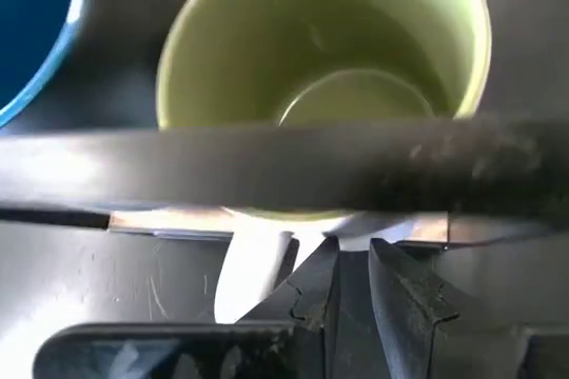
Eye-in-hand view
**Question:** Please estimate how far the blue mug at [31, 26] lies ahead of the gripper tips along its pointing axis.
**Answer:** About 5.0 cm along the axis.

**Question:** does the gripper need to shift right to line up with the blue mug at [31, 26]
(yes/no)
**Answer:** no

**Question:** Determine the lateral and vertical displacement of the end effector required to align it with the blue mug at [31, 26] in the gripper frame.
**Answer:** The gripper should go 12.5 cm left and 7.1 cm up.

